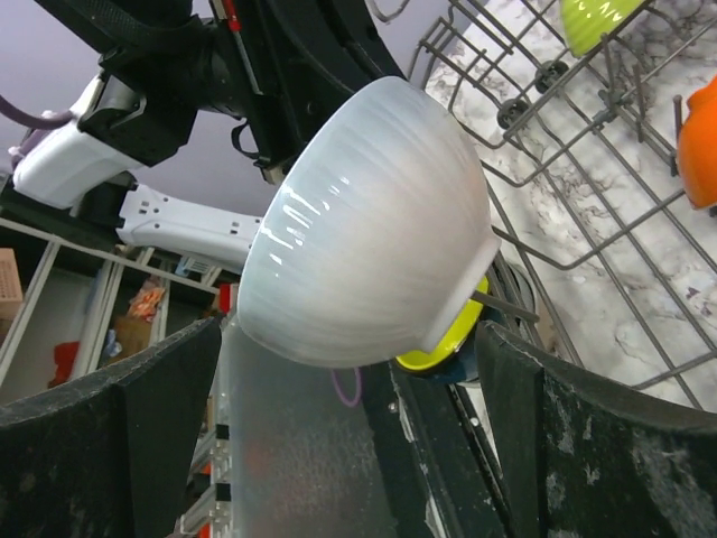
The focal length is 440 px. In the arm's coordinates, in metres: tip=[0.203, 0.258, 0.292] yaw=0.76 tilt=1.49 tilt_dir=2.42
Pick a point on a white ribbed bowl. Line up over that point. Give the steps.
White ribbed bowl: pixel (374, 247)
Where the gripper would land: (344, 329)
Error right in the image ≈ 0.029 m
Error up in the image ≈ 0.012 m
Image right, in the arm's axes = (cos(yaw), sin(yaw)) = (cos(0.76), sin(0.76)) = (0.725, 0.689)
Image up, in the arm's axes = (-sin(yaw), cos(yaw)) = (-0.689, 0.725)
Move = error right × image right + error up × image up = 0.029 × (0.725, 0.689) + 0.012 × (-0.689, 0.725) = (0.013, 0.029) m
Goal = tip + move = (0.203, 0.258) + (0.013, 0.029) = (0.216, 0.287) m
Length of the move = √(0.013² + 0.029²) = 0.032 m
Lined up already (within 0.02 m)? 0.032 ≥ 0.02, so no
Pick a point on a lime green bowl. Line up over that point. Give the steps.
Lime green bowl: pixel (588, 19)
Where the gripper would land: (344, 329)
Error right in the image ≈ 0.087 m
Error up in the image ≈ 0.291 m
Image right, in the arm's axes = (cos(yaw), sin(yaw)) = (cos(0.76), sin(0.76)) = (0.725, 0.689)
Image up, in the arm's axes = (-sin(yaw), cos(yaw)) = (-0.689, 0.725)
Move = error right × image right + error up × image up = 0.087 × (0.725, 0.689) + 0.291 × (-0.689, 0.725) = (-0.137, 0.271) m
Goal = tip + move = (0.203, 0.258) + (-0.137, 0.271) = (0.066, 0.529) m
Length of the move = √((-0.137)² + 0.271²) = 0.304 m
Lined up already (within 0.02 m)? 0.304 ≥ 0.02, so no
